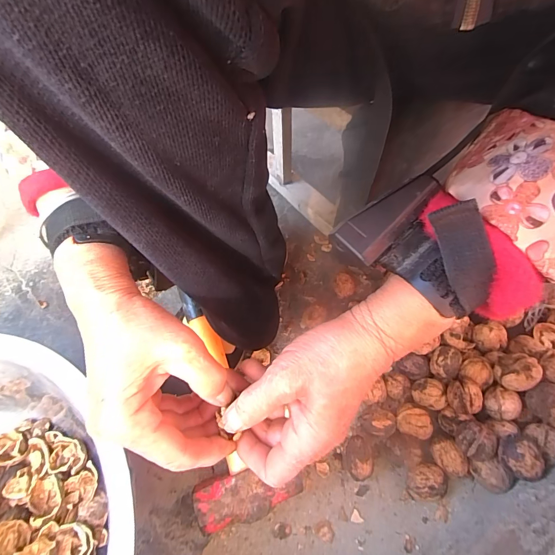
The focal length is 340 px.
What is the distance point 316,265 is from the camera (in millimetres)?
459

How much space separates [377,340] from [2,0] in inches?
7.73

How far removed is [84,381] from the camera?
0.893 feet

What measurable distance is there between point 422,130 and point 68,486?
0.452m

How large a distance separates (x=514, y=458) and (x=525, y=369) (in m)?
0.074

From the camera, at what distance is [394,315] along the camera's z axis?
0.616 ft

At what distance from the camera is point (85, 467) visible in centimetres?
30.0

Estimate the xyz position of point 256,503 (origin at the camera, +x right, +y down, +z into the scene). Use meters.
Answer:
(-0.018, 0.185, 0.280)

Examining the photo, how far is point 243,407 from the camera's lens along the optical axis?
0.644 feet

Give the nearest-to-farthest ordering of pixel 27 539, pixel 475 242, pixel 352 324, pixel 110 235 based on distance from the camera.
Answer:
pixel 475 242, pixel 352 324, pixel 110 235, pixel 27 539

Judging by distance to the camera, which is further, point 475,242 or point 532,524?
point 532,524

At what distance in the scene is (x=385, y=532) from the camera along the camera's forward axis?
0.981ft

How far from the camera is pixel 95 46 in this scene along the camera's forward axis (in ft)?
0.358

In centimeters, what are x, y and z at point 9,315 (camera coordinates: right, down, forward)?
(-32.6, 4.7, 41.5)

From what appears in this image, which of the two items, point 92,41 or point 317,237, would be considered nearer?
point 92,41

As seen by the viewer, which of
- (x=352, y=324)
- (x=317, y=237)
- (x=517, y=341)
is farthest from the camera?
(x=317, y=237)

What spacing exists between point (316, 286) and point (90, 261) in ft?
0.938

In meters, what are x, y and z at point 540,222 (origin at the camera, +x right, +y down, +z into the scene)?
(0.127, -0.026, 0.164)

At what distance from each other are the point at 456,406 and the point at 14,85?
371 millimetres

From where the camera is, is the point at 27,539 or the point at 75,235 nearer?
the point at 75,235

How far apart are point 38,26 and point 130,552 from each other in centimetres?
26.7

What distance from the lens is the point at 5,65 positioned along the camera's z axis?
115mm

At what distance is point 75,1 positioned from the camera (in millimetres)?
97
